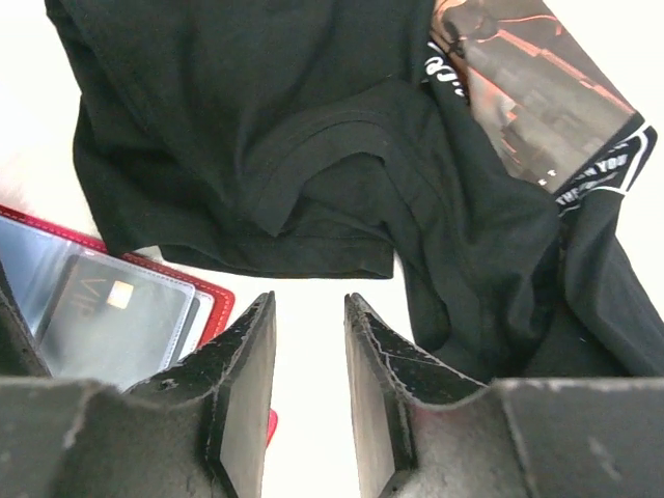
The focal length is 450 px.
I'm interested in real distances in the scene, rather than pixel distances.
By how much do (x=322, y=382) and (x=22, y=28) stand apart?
0.224m

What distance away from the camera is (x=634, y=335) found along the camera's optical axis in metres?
0.211

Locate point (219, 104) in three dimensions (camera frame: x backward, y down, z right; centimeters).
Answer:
(-19.9, -6.5, -5.1)

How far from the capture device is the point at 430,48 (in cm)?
24.5

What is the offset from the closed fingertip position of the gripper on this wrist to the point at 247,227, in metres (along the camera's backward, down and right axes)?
(-0.065, -0.027, -0.033)

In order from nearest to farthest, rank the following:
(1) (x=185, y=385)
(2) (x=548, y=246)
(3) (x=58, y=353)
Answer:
(1) (x=185, y=385) < (3) (x=58, y=353) < (2) (x=548, y=246)

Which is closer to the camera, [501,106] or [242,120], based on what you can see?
[242,120]

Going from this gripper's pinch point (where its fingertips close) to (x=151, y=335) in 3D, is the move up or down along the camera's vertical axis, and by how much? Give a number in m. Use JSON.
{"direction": "down", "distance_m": 0.022}

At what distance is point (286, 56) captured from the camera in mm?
207

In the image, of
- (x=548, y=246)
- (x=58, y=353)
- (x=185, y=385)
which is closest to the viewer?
(x=185, y=385)

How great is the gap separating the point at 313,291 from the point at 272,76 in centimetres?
11.0

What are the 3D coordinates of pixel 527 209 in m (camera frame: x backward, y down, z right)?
(-0.223, -0.020, 0.096)

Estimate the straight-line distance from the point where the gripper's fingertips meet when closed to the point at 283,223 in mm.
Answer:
70

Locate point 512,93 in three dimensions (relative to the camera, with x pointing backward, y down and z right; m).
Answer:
(-0.226, -0.077, 0.089)

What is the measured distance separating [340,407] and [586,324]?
5.05 inches

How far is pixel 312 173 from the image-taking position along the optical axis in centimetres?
20.7

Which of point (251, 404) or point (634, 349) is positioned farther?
point (634, 349)

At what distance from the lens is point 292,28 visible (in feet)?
0.687

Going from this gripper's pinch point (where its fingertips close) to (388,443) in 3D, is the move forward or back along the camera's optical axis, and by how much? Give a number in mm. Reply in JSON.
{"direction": "back", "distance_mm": 89}

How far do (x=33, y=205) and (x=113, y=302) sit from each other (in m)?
0.057

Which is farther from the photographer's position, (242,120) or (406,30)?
(406,30)

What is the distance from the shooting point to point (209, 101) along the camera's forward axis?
0.199 meters

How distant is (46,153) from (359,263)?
160 mm

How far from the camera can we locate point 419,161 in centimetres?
23.8

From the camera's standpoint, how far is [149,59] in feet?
0.637

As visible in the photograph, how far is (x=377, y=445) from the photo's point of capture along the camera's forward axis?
2.80 inches

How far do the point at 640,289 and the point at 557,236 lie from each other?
0.183ft
